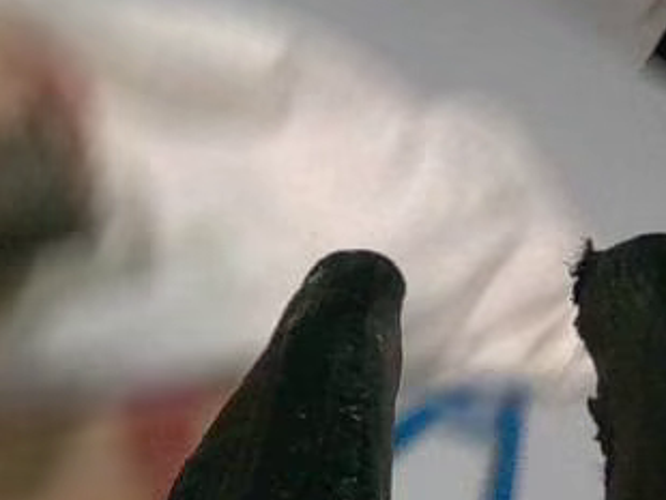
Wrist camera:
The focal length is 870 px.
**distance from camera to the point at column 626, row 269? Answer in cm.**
9 cm

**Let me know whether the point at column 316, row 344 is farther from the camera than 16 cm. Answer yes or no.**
no

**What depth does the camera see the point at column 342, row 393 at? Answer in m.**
0.07 m

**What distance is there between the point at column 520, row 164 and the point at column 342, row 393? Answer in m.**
0.36 m

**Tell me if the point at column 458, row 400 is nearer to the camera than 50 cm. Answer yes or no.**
yes

